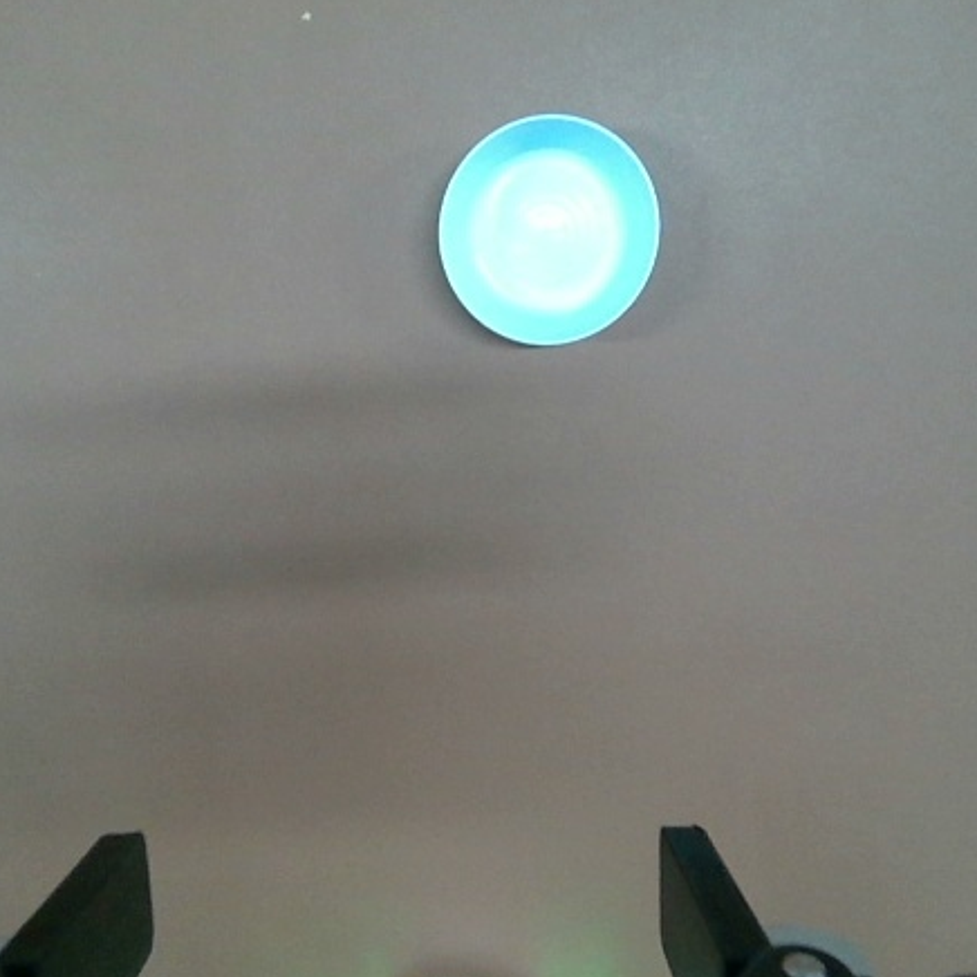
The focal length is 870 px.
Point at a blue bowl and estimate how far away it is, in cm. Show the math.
Pixel: (550, 222)
Edge pixels: (549, 115), (549, 343)
Span in pixels = 343 - 115 = 228 px
True span ≈ 12.4 cm
Distance from the camera = focal length · true span / span in pixels = 870 · 12.4 / 228 = 47.3 cm
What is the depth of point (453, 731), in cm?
61.4
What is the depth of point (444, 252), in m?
0.495
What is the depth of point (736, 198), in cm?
49.6
